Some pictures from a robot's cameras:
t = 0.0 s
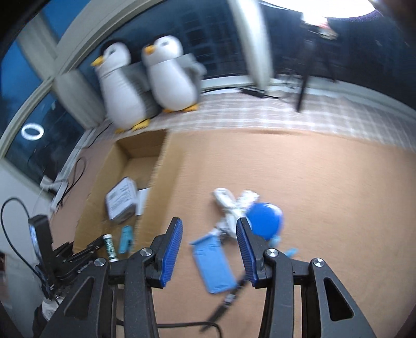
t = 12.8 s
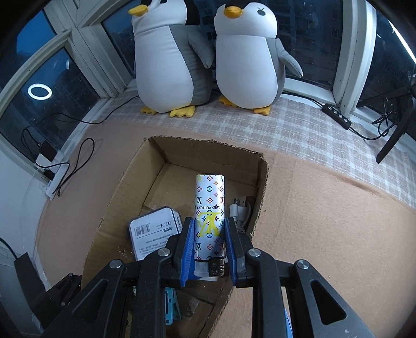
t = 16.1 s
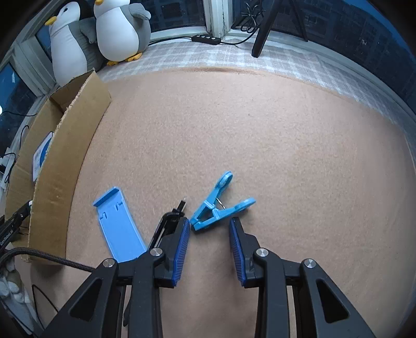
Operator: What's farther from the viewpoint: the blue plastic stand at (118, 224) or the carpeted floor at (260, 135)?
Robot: The carpeted floor
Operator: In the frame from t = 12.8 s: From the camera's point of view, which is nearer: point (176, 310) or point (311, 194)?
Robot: Point (176, 310)
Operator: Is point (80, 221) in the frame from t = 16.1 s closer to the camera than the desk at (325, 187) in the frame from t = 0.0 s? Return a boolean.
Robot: True
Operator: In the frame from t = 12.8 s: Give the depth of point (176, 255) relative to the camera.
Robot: 7.4 cm
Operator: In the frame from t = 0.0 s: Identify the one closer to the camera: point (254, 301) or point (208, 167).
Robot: Point (254, 301)
